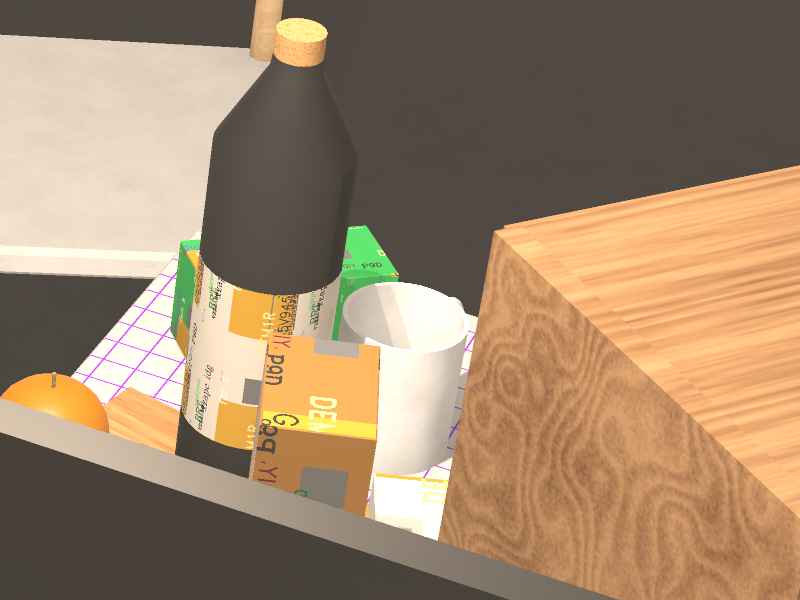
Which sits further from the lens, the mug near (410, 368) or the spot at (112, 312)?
The spot at (112, 312).
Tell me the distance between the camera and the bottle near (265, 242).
1.75 m.
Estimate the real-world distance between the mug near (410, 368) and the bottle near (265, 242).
0.16 m.
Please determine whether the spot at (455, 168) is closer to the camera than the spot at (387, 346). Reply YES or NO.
NO.
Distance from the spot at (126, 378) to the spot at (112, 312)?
1.54 m.
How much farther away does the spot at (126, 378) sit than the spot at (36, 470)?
0.84 m.
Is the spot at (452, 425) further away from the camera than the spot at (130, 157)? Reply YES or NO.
NO.
